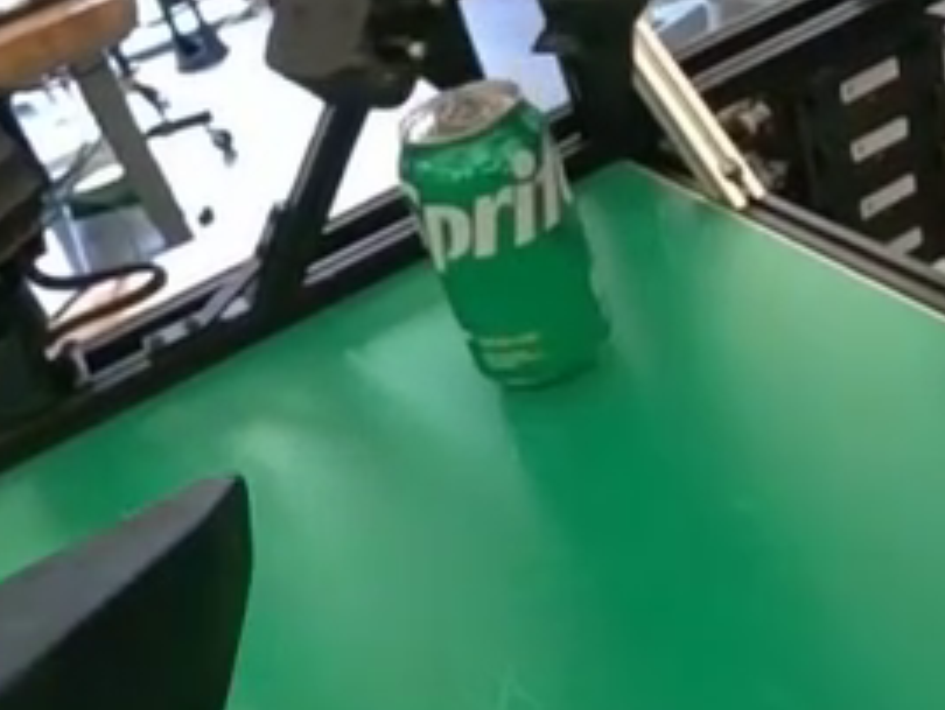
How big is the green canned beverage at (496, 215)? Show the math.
Physical span ~ 13.6 cm
Edges: (450, 93), (559, 377)
Span in pixels = sqrt((559 - 450)**2 + (377 - 93)**2) = 304 px
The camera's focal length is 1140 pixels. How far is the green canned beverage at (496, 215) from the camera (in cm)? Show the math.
Distance from the camera = focal length * physical span / span in pixels = 1140 * 13.6 / 304 = 51.0 cm
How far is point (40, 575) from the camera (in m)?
0.082
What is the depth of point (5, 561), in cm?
52.7
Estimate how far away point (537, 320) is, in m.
0.505
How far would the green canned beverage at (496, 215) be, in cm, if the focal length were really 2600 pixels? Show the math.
Distance from the camera = focal length * physical span / span in pixels = 2600 * 13.6 / 304 = 116.3 cm
